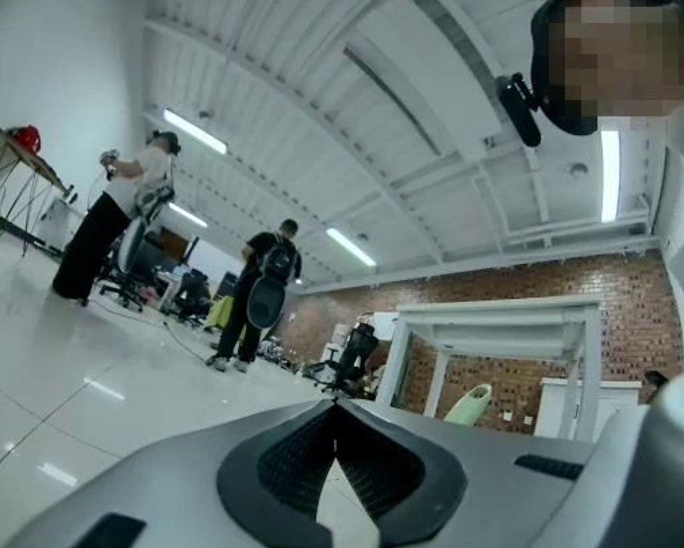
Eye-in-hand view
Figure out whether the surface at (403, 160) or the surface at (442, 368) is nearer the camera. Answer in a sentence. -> In this photo, of the surface at (442, 368) and the surface at (403, 160), the one closer to the camera is the surface at (442, 368).
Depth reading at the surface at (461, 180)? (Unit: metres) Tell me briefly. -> The surface at (461, 180) appears at a camera distance of 2.31m.
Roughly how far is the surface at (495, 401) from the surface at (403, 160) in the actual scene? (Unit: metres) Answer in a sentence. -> The distance from the surface at (495, 401) to the surface at (403, 160) is 3.10m.
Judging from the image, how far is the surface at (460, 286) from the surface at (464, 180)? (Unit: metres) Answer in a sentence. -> As the crow flies, the surface at (460, 286) to the surface at (464, 180) is 1.58m.
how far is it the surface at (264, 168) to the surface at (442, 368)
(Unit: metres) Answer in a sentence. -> distance from the surface at (264, 168) to the surface at (442, 368) is roughly 3.63m
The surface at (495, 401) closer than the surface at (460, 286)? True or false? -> true
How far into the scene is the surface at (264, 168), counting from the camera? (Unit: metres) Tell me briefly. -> The surface at (264, 168) sits 3.13m from the camera.
